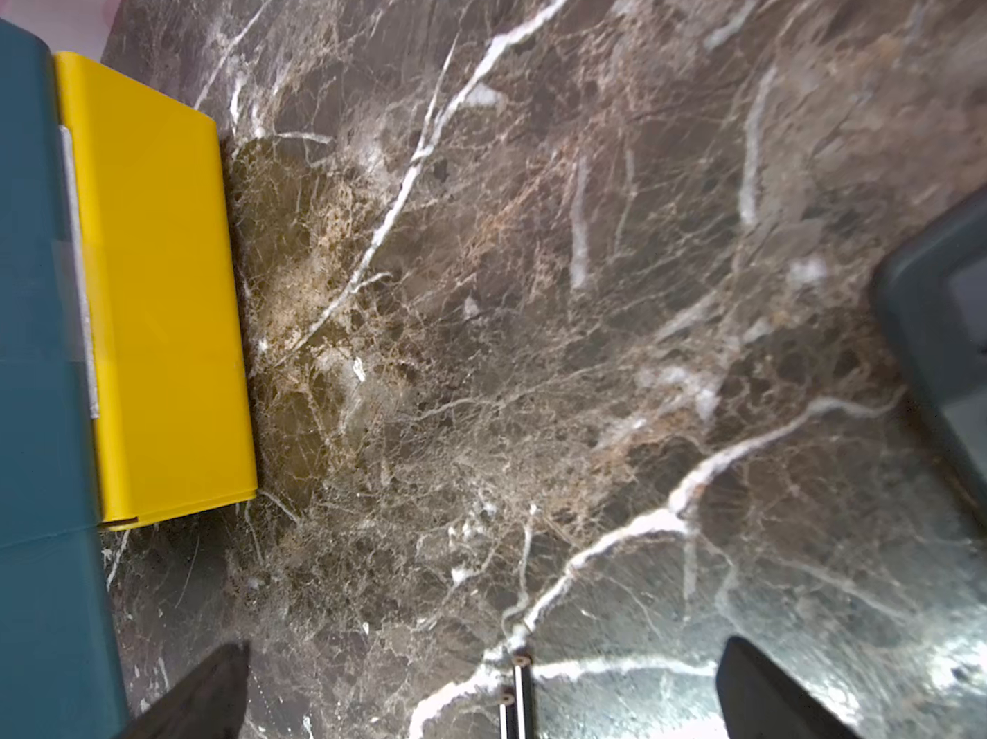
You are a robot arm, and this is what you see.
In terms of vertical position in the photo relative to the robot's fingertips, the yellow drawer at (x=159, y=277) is further up.
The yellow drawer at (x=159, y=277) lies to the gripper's left.
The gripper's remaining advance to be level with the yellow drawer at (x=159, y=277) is 168 mm.
